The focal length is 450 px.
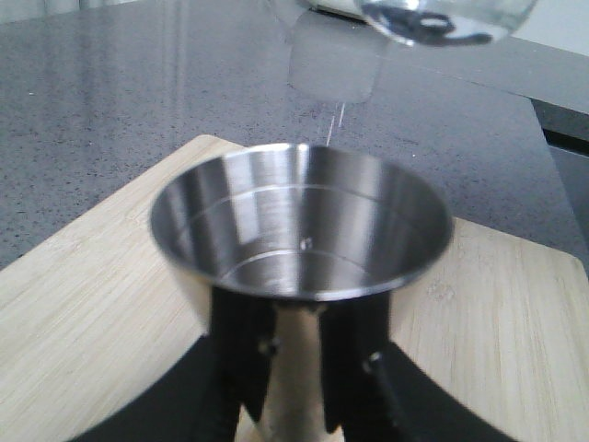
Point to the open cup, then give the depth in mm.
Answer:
(303,230), 117 mm

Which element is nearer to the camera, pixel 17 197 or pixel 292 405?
pixel 292 405

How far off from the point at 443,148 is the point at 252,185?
397mm

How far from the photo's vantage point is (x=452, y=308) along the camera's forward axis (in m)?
0.240

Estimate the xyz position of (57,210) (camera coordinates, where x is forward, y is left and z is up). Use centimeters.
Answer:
(27.0, 14.0, -0.5)

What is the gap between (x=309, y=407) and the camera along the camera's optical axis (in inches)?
3.24

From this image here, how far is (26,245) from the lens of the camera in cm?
24.1

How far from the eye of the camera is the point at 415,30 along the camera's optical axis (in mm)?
124

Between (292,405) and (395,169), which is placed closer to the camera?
(292,405)

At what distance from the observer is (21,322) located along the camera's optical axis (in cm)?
18.2

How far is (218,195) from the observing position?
4.12 inches

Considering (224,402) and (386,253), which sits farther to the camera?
(386,253)

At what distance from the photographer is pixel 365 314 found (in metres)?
0.064

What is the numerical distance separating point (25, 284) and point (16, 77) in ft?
0.950

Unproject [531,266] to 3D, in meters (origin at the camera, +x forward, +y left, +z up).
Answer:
(0.287, -0.148, -0.040)

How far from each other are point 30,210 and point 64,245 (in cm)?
6.1

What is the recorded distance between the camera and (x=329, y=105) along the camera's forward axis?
1.678 ft

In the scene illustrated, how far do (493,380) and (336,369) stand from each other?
166 mm
